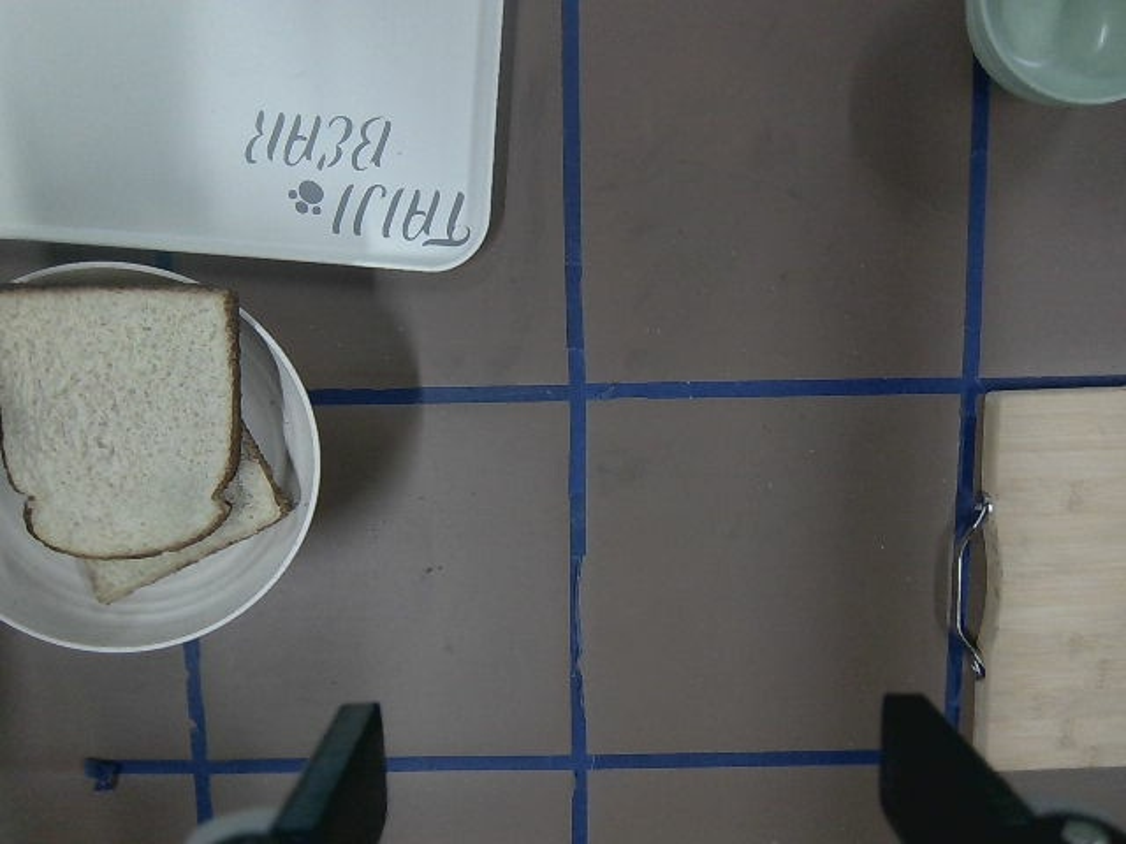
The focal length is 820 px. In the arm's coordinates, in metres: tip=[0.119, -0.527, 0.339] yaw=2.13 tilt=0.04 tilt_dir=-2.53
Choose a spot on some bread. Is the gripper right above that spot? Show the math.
Bread: pixel (118, 378)
Where the gripper would land: (589, 479)
Offset right in the image: about -0.229 m
Offset up in the image: about 0.067 m
Image right, in the arm's axes = (cos(yaw), sin(yaw)) = (cos(2.13), sin(2.13)) = (-0.531, 0.848)
Image up, in the arm's axes = (-sin(yaw), cos(yaw)) = (-0.848, -0.531)
Move = offset right * image right + offset up * image up = -0.229 * (-0.531, 0.848) + 0.067 * (-0.848, -0.531) = (0.065, -0.230) m
Target = tip + move = (0.119, -0.527) + (0.065, -0.230) = (0.184, -0.757) m
Length of the move = sqrt(0.065^2 + (-0.230)^2) = 0.239 m
Lined up (within 0.02 m)? 0.239 >= 0.02, so no
